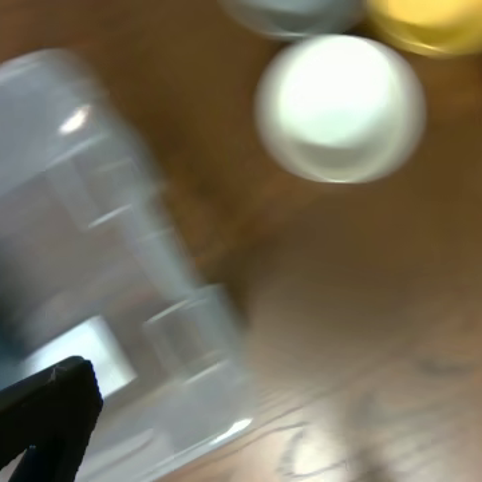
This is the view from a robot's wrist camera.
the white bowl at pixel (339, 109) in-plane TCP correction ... 34 mm to the right and 15 mm up.
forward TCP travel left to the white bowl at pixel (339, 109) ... 334 mm.
